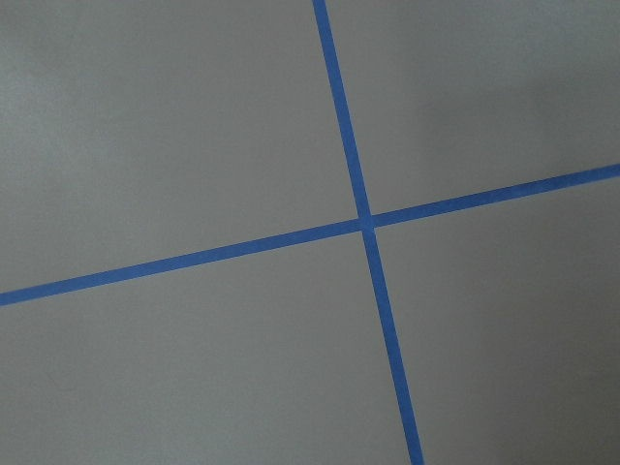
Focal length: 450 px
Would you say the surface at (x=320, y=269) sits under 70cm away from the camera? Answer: yes
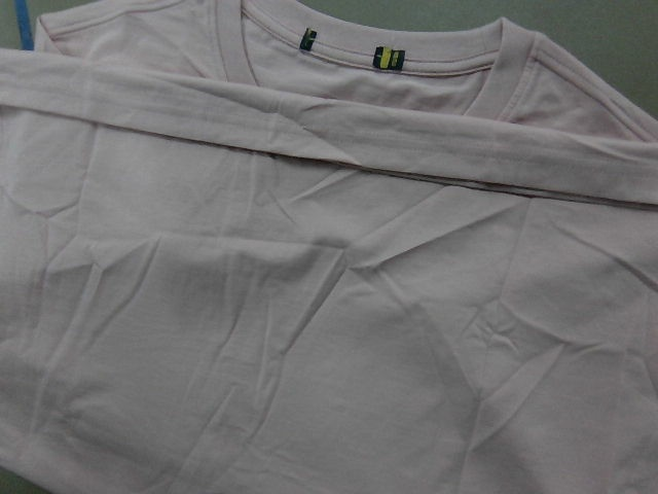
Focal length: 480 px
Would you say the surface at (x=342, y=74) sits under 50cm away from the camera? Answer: yes
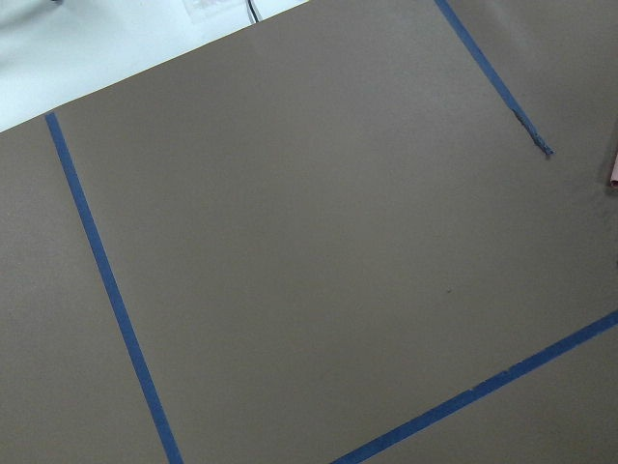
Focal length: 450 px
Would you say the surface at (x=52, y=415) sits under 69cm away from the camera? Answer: yes
